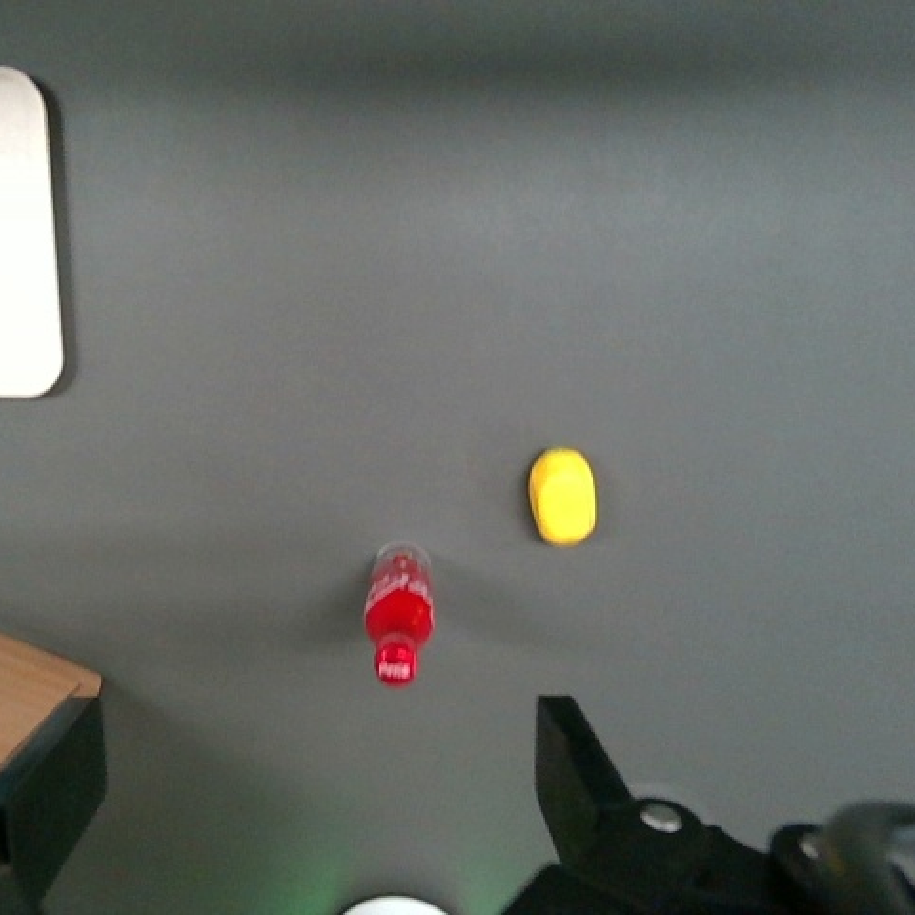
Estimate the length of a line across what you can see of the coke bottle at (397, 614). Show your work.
Real span ≈ 5.0 cm
Edge pixels: (365, 614), (433, 614)
Span in pixels = 433 - 365 = 68 px
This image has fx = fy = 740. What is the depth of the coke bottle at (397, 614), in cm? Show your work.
Depth = focal length * real span / span in pixels = 740 * 5.0 / 68 = 54.4 cm
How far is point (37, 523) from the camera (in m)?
0.67
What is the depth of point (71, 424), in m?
0.65
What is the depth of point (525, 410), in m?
0.62
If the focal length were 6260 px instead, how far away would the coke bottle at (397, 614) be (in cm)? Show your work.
Depth = focal length * real span / span in pixels = 6260 * 5.0 / 68 = 460.3 cm
